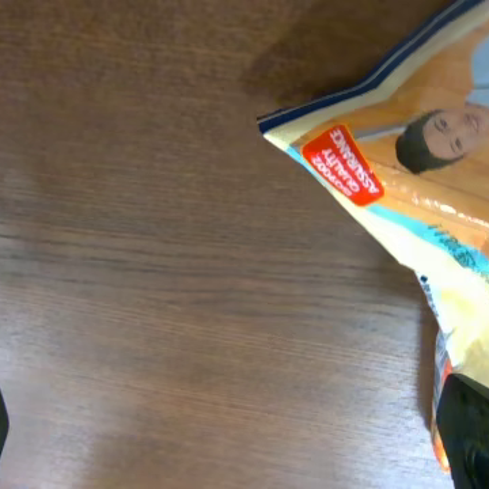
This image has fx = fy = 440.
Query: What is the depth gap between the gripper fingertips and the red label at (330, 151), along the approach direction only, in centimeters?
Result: roughly 7.2 centimeters
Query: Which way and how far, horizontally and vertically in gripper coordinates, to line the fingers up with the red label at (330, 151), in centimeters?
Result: right by 3.5 centimeters / up by 3.7 centimeters
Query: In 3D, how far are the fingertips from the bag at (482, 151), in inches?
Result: roughly 4.3 inches
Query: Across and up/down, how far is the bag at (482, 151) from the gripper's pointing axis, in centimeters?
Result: right by 7.9 centimeters / up by 3.9 centimeters
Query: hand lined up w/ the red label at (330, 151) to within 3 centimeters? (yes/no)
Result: no
